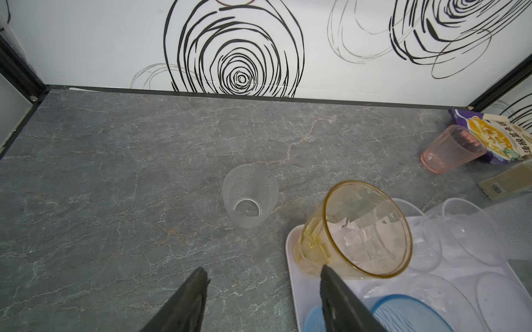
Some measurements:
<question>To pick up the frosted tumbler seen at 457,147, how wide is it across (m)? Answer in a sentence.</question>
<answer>I'd estimate 0.071 metres.</answer>
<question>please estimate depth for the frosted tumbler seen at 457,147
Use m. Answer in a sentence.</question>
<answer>The camera is 0.357 metres from the frosted tumbler seen at 457,147.</answer>
